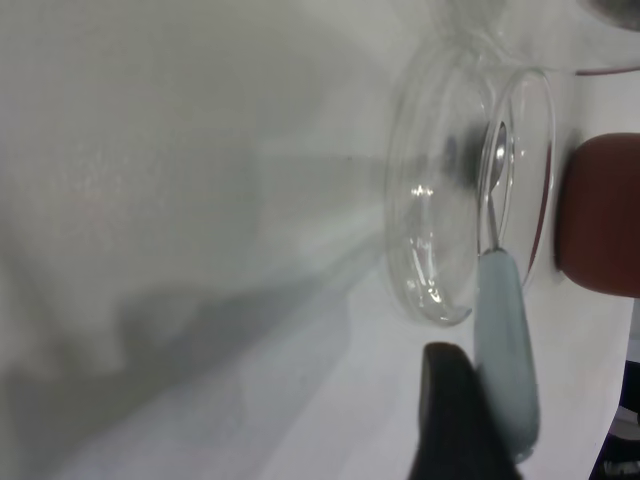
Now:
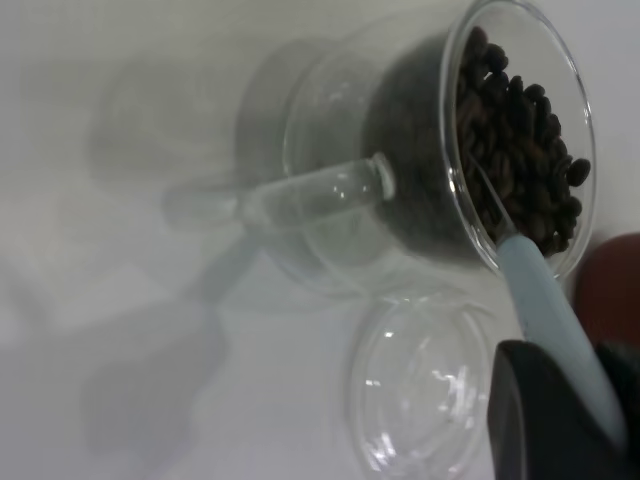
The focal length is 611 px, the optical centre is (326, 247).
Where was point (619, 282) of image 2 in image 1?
[616, 169]
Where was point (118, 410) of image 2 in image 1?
[238, 42]
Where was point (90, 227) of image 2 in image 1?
out of view
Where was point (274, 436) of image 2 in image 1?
[364, 188]
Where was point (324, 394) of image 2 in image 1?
[408, 165]
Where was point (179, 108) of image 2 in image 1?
out of view
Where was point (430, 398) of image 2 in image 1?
[470, 224]
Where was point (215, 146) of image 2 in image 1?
out of view
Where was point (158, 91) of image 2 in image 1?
out of view
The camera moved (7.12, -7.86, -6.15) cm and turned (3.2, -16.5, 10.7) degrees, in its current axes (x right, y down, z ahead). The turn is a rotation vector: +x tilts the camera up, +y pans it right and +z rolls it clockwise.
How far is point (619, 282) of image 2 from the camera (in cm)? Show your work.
In image 1: (616, 169)
Lens distortion: small
With the camera's turn undone = (616, 169) rotated by (-3.2, 16.5, -10.7) degrees = (846, 110)
Parallax in x = 846 - 619 = 227 px
Pixels from centre = 846 - 326 = 520 px
Depth = (focal length × move right - pixels from centre × move ahead) / parallax = (611 × 7.12 - 520 × (-6.15)) / 227 = (4350.32 - (-3198)) / 227 = 7548.32 / 227 = 33.3 cm
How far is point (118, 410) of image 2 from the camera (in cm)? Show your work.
In image 1: (238, 42)
Lens distortion: small
With the camera's turn undone = (238, 42) rotated by (-3.2, 16.5, -10.7) degrees = (381, 84)
Parallax in y = 84 - 410 = -326 px
Pixels from centre = 84 - 247 = -163 px
Depth = (focal length × move down - pixels from centre × move ahead) / parallax = (611 × (-7.86) - (-163) × (-6.15)) / (-326) = (-4802.46 - 1002.45) / (-326) = -5804.91 / (-326) = 17.8 cm
